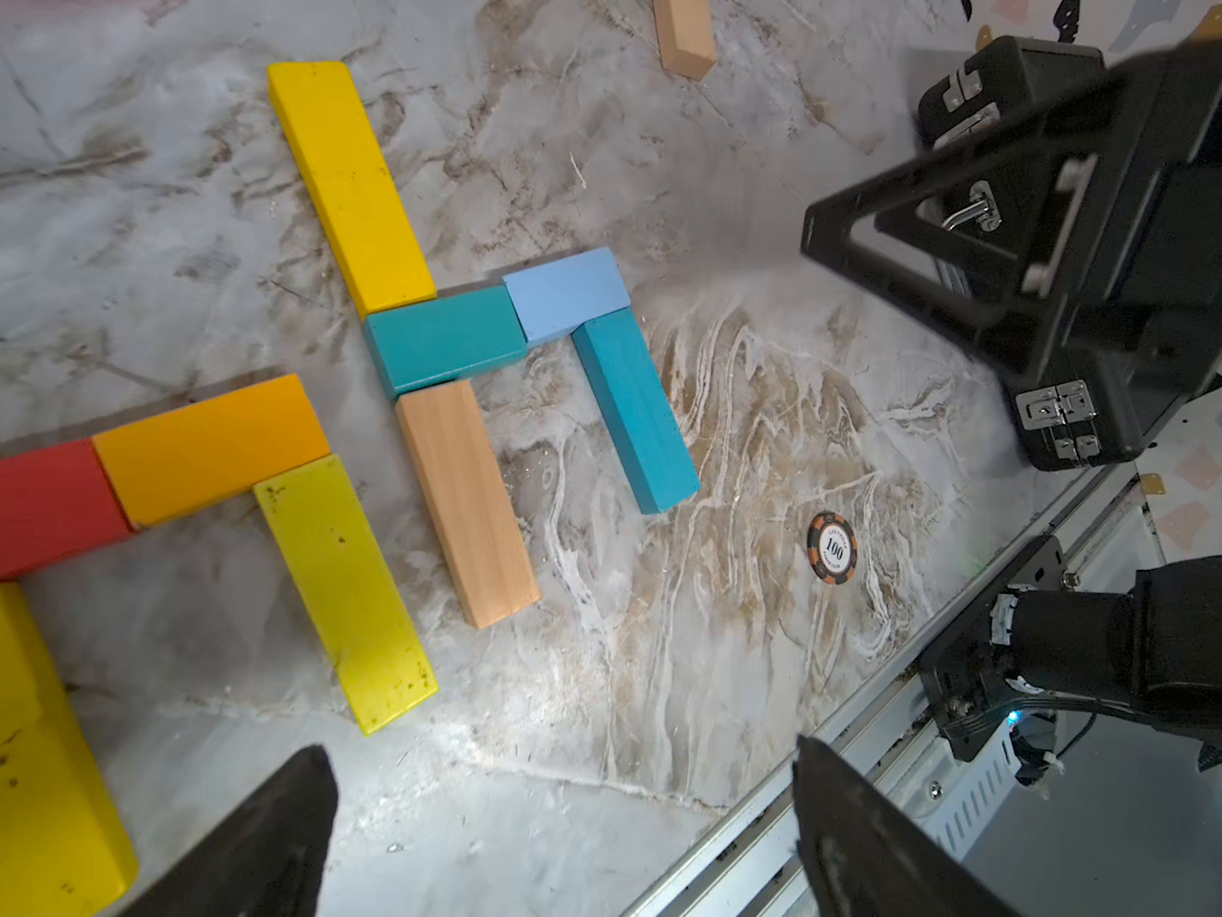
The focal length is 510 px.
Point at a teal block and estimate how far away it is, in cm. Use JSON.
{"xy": [609, 341], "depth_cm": 24.0}
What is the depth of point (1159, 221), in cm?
11.4
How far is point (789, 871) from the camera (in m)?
0.265
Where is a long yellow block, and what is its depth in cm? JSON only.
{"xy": [314, 93], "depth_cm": 19.4}
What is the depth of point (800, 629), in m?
0.289
